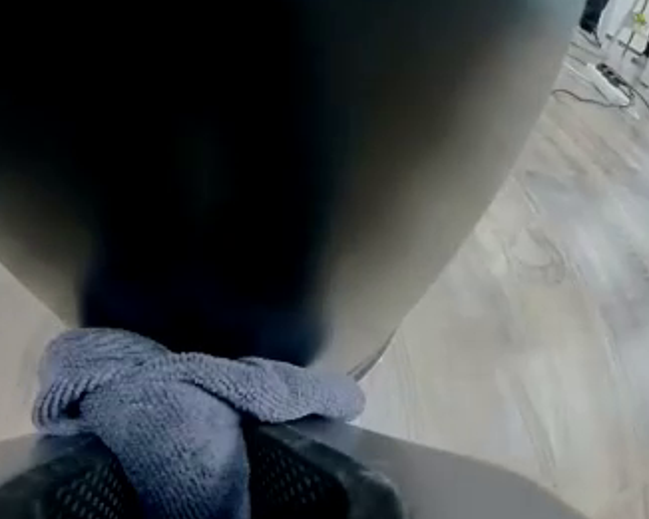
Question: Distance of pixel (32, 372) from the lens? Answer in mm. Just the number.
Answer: 120

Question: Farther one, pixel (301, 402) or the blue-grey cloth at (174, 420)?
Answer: pixel (301, 402)

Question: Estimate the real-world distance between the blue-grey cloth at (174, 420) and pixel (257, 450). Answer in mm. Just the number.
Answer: 29

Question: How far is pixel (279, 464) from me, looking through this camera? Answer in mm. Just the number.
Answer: 72

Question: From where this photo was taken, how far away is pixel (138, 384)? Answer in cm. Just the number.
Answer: 6.0

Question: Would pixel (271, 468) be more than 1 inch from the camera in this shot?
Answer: yes

